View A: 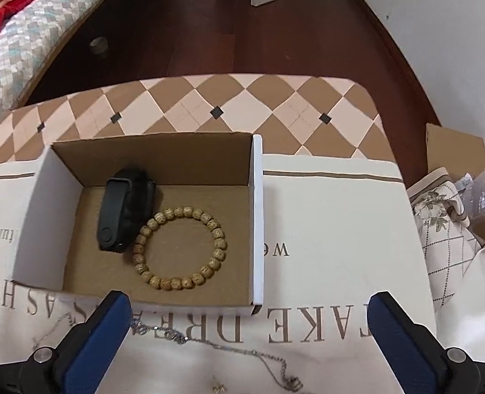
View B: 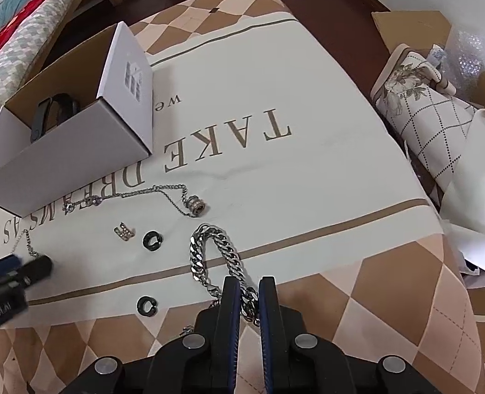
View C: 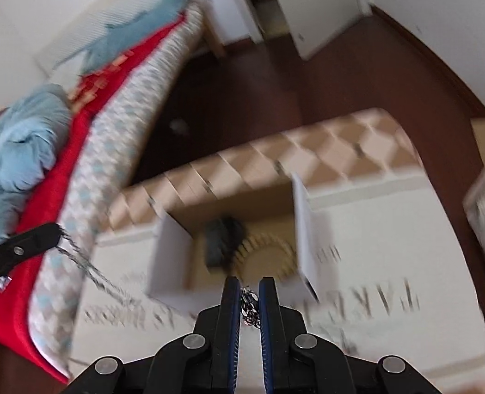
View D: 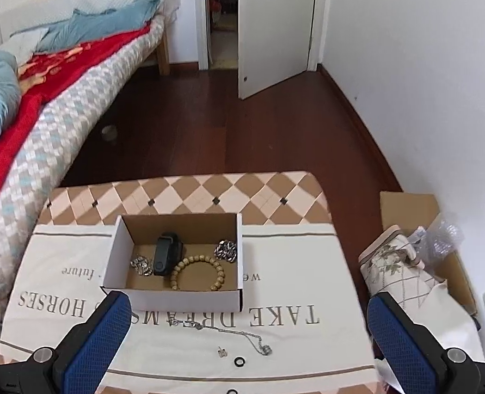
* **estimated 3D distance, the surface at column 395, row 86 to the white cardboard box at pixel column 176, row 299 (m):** 1.22
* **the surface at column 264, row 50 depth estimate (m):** 1.64
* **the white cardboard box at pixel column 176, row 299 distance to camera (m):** 0.33
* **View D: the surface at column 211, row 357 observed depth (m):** 0.32
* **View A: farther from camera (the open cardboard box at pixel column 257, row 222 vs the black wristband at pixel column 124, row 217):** black wristband
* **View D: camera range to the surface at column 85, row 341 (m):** 0.07
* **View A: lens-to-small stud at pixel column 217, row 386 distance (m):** 0.18
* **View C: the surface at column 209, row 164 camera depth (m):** 0.50
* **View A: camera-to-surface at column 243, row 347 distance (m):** 0.20
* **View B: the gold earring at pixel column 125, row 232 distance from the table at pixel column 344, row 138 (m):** 0.17
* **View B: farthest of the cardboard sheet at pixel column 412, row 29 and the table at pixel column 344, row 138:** cardboard sheet
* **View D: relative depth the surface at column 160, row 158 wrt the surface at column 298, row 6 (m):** -0.29
